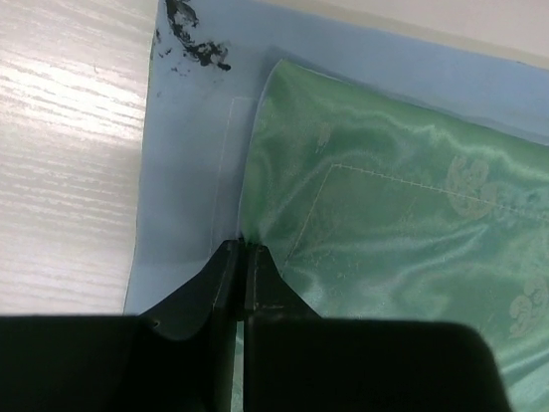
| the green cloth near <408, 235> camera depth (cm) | 16.0 |
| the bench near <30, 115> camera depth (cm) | 12.2 |
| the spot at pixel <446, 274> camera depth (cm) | 17.1 |
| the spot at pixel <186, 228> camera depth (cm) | 14.3 |
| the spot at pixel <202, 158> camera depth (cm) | 13.6 |
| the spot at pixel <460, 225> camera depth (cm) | 16.3 |
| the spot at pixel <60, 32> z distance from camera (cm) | 11.6 |
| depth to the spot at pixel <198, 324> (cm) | 7.3 |
